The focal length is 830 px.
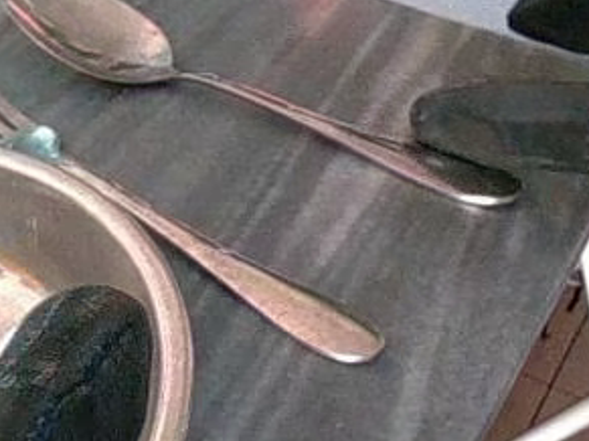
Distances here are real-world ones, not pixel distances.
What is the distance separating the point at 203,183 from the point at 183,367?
0.336 ft

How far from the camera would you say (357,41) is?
328 millimetres

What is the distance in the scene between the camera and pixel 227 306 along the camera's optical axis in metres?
0.211

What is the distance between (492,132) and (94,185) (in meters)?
0.120

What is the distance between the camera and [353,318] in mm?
208

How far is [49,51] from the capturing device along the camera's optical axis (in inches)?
11.72

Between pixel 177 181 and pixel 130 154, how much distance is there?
20 millimetres

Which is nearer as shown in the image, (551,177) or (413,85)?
(551,177)

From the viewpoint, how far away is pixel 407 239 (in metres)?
0.235

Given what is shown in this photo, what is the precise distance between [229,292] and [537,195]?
10.2 cm

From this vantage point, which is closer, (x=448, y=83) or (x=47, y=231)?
(x=47, y=231)

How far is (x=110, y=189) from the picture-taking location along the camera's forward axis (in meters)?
0.241

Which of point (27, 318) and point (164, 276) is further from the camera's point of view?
point (164, 276)

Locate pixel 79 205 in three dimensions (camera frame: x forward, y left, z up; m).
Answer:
(0.194, 0.049, 0.003)

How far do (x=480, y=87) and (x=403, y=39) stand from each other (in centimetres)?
7.7

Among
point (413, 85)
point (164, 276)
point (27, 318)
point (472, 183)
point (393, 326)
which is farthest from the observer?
point (413, 85)

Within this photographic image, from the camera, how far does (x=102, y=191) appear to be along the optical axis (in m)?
0.241

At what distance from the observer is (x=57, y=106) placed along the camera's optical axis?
0.284 m

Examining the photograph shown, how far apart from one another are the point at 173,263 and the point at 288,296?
3.3 cm

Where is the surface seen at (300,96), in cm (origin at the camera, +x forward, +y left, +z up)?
(29.5, -0.3, 4.4)

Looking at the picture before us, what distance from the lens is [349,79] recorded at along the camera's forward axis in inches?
11.97

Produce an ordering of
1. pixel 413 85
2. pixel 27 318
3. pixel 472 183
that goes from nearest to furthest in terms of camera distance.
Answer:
pixel 27 318, pixel 472 183, pixel 413 85

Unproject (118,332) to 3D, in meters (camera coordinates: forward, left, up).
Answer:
(0.089, 0.019, -0.012)
